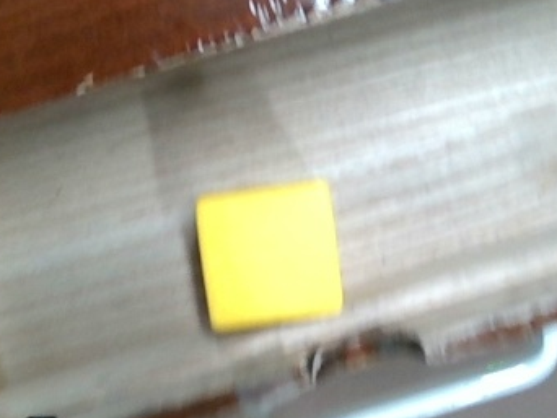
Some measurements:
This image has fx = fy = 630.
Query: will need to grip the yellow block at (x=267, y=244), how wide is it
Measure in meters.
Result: 0.048 m
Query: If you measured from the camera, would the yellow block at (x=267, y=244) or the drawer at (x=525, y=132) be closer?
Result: the yellow block
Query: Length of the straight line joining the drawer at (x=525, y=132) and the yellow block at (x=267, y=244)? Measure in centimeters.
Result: 12.9 cm
